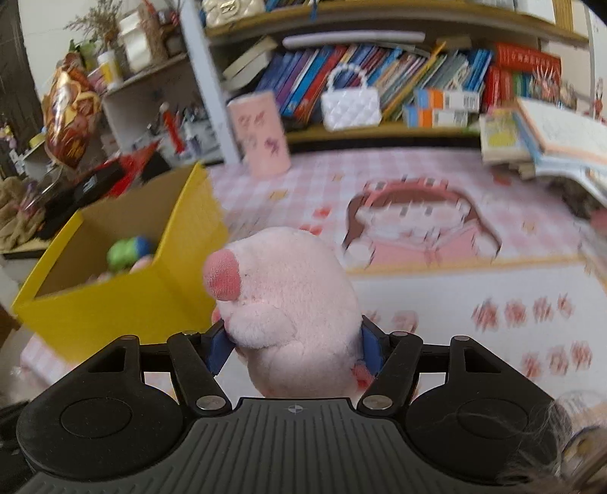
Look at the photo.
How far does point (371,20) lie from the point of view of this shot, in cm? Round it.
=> 47
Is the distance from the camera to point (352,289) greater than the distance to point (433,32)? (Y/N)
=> N
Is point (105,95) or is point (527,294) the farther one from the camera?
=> point (105,95)
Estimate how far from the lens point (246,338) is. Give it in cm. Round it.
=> 11
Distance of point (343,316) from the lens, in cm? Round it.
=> 12
